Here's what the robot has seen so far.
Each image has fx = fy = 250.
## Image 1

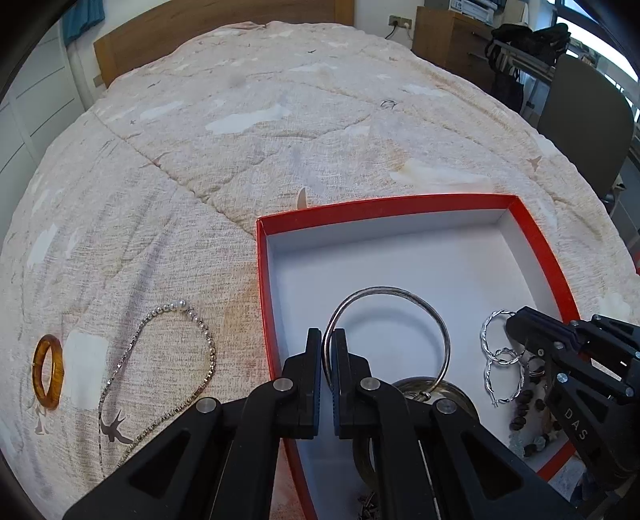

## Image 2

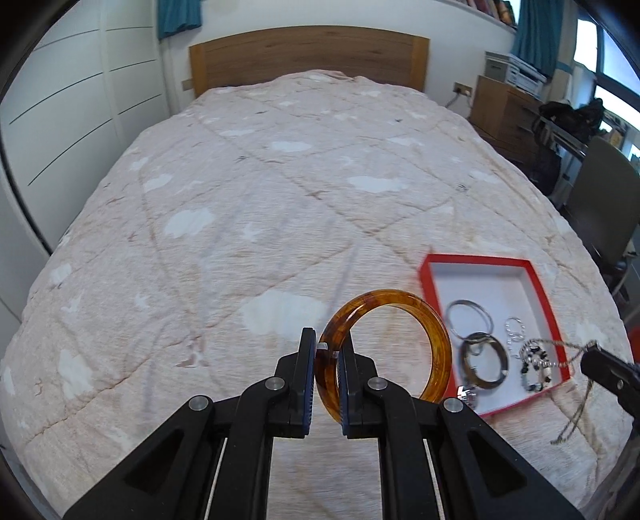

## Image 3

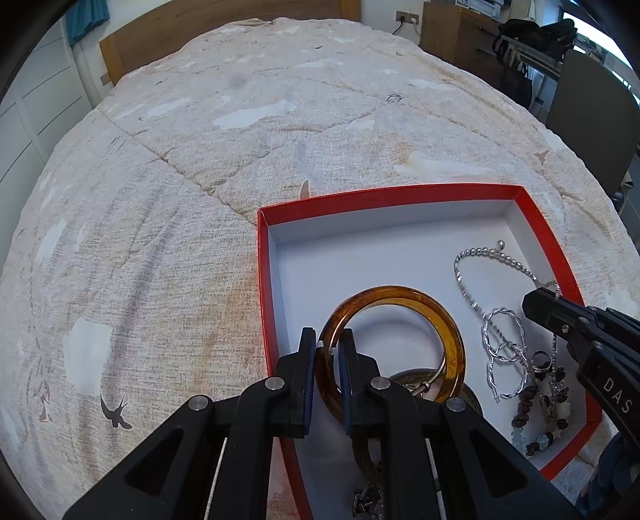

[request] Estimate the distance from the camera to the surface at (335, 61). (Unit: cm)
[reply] 43.0
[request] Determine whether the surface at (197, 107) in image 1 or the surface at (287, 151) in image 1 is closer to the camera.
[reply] surface at (287, 151) in image 1
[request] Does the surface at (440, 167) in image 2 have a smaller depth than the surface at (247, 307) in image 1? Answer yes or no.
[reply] no
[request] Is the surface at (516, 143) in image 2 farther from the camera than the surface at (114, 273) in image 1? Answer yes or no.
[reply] yes
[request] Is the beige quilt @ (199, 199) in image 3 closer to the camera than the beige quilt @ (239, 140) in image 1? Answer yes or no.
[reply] yes
